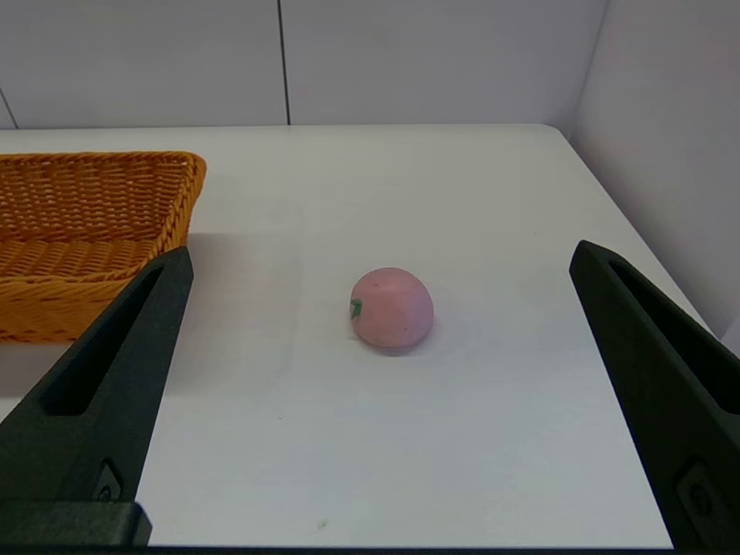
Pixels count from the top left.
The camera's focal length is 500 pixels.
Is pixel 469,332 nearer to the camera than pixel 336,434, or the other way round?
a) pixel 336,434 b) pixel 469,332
a) pixel 336,434

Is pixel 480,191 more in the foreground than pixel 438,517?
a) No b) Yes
a) No

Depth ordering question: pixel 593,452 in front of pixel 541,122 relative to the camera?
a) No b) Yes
b) Yes

